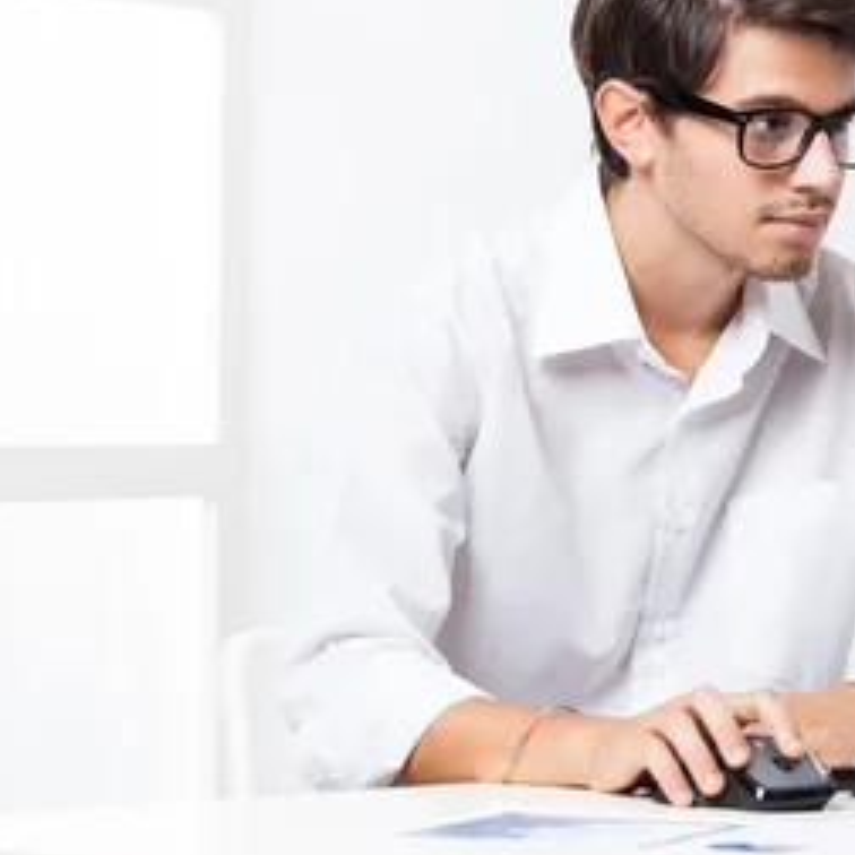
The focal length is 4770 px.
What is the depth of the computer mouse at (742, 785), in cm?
273.7
